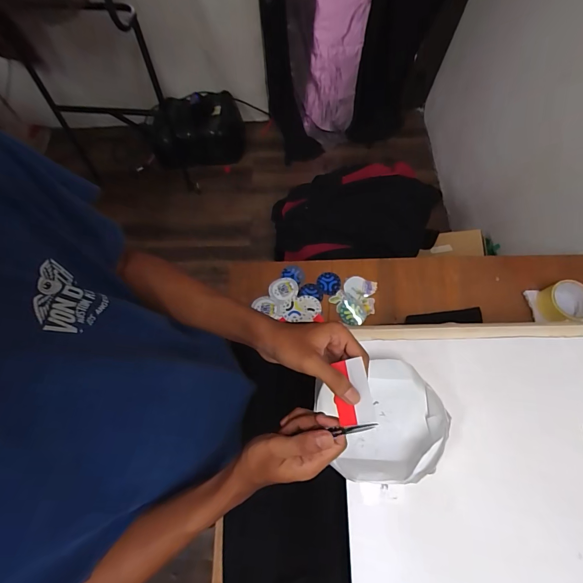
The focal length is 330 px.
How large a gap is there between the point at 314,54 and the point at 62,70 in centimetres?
122.7

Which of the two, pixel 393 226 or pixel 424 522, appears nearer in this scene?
pixel 424 522

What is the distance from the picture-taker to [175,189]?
6.134ft

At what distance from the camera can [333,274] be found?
784 mm

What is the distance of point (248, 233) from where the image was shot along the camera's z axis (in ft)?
5.475

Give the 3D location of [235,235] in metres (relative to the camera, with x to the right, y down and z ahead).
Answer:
(-0.288, -0.287, 1.682)

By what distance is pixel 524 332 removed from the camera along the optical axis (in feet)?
1.841

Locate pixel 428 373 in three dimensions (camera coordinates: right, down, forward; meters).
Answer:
(0.218, 0.131, 0.538)

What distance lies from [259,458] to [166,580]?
1.293 metres

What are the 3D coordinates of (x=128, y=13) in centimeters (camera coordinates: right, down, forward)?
(-60.2, -102.3, 120.5)

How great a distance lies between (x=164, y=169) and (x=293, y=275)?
1484 mm

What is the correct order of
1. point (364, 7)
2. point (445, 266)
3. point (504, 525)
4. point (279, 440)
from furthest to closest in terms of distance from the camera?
point (364, 7), point (445, 266), point (504, 525), point (279, 440)

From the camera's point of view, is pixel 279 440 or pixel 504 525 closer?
pixel 279 440

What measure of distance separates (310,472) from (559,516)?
0.383m

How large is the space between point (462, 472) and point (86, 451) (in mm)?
486

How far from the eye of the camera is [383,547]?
0.461 metres

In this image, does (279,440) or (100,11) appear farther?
(100,11)

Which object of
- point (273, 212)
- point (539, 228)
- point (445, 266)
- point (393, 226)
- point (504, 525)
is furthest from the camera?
point (539, 228)

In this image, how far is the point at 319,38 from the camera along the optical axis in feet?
5.177

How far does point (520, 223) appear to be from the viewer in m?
1.762

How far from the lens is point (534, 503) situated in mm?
472

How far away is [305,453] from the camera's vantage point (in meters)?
0.341

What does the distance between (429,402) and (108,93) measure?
1.947 meters
